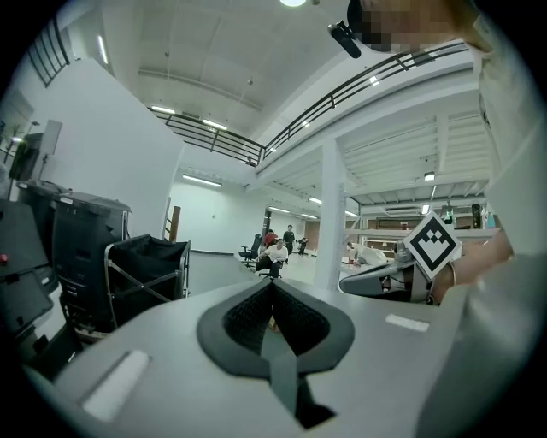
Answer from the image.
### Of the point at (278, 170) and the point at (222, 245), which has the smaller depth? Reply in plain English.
The point at (278, 170) is closer to the camera.

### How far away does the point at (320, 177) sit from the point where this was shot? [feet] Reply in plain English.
Estimated at 10.6 feet.

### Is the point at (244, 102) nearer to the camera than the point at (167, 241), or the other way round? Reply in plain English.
Should be the point at (167, 241).

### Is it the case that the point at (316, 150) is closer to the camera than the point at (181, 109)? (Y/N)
Y

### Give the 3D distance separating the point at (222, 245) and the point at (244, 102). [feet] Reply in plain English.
Somewhere around 18.2 feet.

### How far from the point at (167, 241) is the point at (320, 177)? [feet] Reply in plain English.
Roughly 11.3 feet.

